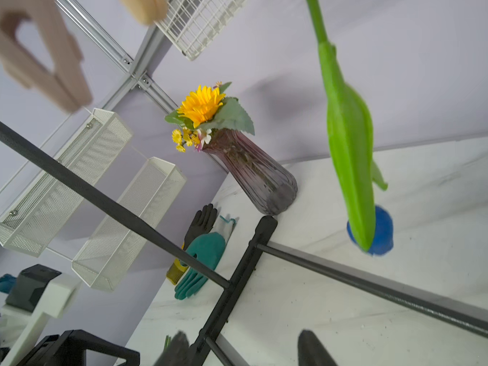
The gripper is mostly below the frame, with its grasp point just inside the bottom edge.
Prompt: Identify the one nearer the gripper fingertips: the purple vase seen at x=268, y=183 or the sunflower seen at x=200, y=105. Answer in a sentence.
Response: Closest is the sunflower.

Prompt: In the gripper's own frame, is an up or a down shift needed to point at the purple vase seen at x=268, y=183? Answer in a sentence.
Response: You'd move down.

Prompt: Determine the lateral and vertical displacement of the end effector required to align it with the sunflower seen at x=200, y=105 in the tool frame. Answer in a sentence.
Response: Go 0.063 m left and 0.052 m up.

